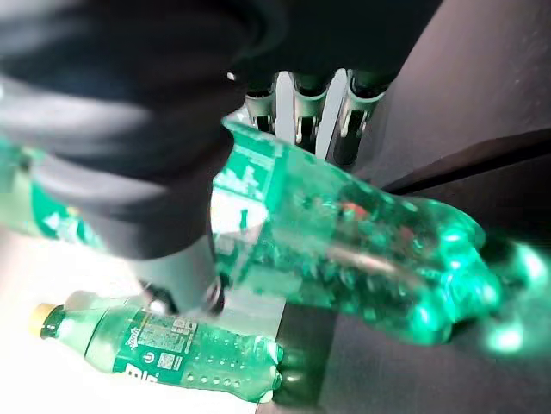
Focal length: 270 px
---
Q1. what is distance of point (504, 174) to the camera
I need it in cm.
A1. 10.6

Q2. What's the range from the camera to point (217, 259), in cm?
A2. 9.8

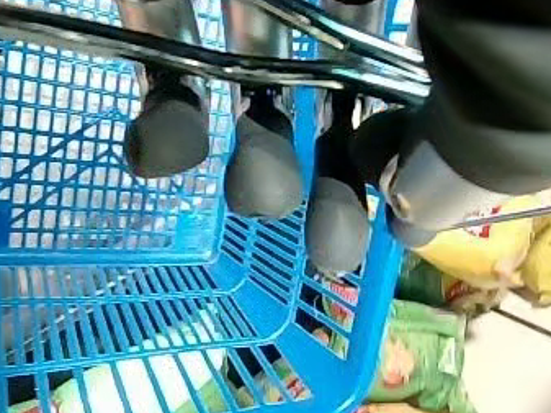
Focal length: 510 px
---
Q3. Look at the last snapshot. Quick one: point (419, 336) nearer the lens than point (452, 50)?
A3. Nope.

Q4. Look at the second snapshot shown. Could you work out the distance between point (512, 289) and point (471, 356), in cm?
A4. 14.3

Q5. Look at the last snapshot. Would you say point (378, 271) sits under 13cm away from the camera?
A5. Nope.

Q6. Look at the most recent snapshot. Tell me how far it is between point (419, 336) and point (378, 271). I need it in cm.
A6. 41.2

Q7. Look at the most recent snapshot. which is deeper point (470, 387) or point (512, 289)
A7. point (512, 289)

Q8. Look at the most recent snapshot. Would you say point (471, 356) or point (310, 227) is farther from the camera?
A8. point (471, 356)

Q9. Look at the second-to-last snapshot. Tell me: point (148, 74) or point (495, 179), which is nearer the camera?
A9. point (148, 74)

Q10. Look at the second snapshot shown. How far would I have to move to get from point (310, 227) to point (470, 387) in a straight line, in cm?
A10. 67.0

